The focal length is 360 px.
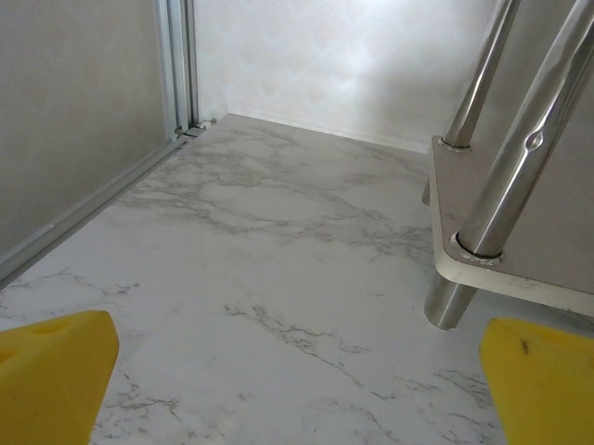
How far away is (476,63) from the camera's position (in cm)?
29.8

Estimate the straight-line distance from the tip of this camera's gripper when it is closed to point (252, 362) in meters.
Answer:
0.133

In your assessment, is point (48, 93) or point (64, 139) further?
point (64, 139)

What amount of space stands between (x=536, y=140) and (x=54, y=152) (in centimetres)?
38.9

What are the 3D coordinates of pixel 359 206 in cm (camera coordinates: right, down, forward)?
(6.3, -1.5, 36.2)

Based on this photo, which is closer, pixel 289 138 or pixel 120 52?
pixel 120 52

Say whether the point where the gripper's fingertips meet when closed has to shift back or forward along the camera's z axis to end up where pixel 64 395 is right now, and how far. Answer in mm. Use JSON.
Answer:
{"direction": "back", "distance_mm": 19}

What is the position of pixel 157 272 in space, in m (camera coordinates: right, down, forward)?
(-0.101, 0.037, 0.264)

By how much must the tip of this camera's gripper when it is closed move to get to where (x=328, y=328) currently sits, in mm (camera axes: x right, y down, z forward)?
(20, 41, 144)

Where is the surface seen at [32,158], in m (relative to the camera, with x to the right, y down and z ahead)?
(-0.238, -0.056, 0.325)

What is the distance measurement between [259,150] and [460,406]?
13.10 inches

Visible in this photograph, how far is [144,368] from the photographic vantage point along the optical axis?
0.667 feet

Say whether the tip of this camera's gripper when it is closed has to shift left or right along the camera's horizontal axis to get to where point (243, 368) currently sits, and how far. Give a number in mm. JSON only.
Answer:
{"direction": "left", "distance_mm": 31}

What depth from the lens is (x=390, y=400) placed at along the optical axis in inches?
8.00

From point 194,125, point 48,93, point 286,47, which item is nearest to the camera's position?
point 48,93

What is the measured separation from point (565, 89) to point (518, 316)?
17.6 centimetres

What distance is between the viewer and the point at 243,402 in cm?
19.4

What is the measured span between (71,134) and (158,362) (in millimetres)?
270

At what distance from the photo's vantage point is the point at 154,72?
46.7 centimetres

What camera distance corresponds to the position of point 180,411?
18.7cm

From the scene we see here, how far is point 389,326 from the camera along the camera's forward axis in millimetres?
245

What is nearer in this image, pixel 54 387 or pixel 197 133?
pixel 54 387

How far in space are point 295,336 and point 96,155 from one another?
31.6 cm

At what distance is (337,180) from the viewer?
0.399m

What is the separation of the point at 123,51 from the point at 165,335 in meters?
0.338

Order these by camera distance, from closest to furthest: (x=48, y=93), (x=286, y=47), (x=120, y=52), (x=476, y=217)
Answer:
1. (x=476, y=217)
2. (x=48, y=93)
3. (x=120, y=52)
4. (x=286, y=47)

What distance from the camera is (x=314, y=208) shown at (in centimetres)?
35.1
